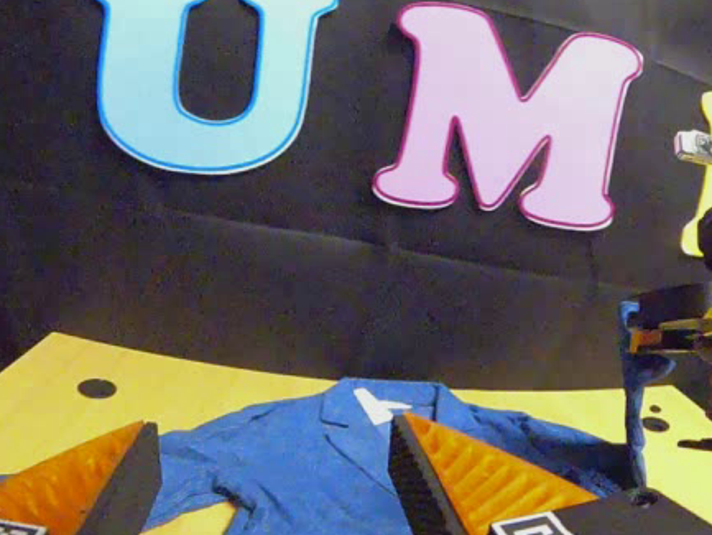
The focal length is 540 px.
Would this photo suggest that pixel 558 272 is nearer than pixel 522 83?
No

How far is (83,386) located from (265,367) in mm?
283

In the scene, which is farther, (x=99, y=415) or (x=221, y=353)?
(x=221, y=353)

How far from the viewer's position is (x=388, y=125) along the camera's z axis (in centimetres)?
69.6

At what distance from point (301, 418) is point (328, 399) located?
7.2 cm

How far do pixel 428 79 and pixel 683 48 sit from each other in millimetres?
462

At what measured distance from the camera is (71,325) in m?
0.771

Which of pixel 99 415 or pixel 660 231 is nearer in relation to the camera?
pixel 99 415

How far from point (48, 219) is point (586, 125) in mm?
824

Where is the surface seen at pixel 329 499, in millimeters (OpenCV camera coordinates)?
(-17, 270, 492)

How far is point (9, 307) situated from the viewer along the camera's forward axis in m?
0.756

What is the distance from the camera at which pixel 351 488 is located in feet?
1.679

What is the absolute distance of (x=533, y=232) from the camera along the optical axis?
29.71 inches

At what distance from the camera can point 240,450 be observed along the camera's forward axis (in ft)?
1.838

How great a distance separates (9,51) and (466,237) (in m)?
0.747

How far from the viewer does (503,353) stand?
81.5cm

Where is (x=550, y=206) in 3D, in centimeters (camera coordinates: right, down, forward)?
(28.8, -9.3, 73.6)

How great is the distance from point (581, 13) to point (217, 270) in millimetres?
701

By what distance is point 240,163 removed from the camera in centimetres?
68.7

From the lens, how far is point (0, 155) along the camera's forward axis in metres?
0.643

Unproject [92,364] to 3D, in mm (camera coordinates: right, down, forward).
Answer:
(-374, 172, 688)
